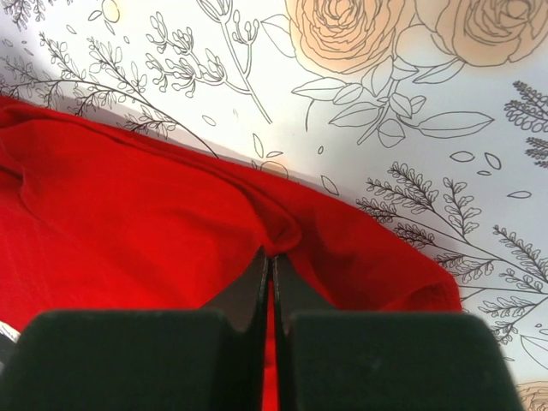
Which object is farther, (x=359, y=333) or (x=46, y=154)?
(x=46, y=154)

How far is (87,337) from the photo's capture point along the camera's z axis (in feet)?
0.105

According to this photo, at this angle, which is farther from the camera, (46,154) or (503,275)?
(46,154)

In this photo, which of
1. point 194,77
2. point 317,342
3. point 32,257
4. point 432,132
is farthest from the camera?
point 32,257

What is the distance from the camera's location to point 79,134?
0.524 feet

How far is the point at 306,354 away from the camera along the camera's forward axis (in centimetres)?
3.1

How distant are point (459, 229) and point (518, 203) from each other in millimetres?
20

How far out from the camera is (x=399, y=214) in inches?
4.99

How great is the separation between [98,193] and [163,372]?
17.1 cm

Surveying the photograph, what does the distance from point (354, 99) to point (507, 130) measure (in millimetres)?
47

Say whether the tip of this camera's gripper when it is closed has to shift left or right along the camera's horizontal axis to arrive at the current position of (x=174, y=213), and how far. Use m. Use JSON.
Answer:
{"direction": "left", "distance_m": 0.048}

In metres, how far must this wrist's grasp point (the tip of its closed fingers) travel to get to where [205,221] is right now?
0.035

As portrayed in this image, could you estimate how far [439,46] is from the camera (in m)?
0.095

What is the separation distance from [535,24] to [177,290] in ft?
0.629

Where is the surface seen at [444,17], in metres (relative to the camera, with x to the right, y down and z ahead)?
(0.047, -0.053, 0.092)

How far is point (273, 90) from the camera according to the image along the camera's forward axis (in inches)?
4.85

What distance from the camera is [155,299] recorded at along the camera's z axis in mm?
212

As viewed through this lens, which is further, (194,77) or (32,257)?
(32,257)

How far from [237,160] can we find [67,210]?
4.67 inches

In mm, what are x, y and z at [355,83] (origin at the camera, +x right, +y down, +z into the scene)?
(27, -41, 110)

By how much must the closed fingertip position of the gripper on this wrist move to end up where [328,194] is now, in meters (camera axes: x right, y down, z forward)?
(0.023, -0.025, -0.014)

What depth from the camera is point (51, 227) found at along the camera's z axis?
0.234 meters

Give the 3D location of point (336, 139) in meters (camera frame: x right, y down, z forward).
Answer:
(0.022, -0.025, 0.123)

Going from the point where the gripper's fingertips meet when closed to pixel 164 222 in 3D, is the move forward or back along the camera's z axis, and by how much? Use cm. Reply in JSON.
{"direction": "forward", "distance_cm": 2.2}

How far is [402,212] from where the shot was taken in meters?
0.126

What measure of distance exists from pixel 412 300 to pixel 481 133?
6.4 centimetres

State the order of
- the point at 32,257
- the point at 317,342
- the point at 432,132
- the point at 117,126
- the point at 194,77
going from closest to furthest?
the point at 317,342 → the point at 432,132 → the point at 194,77 → the point at 117,126 → the point at 32,257
